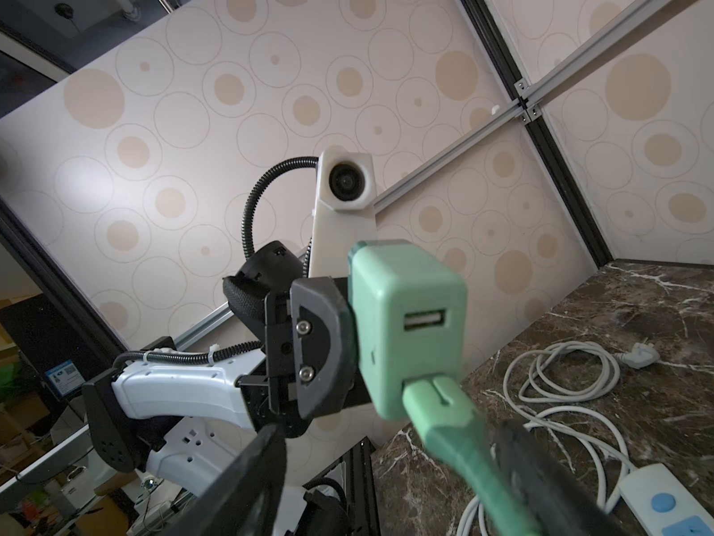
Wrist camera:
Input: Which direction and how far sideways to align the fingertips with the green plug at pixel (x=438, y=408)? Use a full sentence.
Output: The horizontal offset in the image from the tool tip to the green plug at pixel (x=438, y=408) is 0.012 meters right.
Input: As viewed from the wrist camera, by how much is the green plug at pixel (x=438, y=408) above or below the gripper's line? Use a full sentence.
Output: In gripper coordinates, the vertical delta from the gripper's pointing axis to the green plug at pixel (x=438, y=408) is 0.025 meters up.
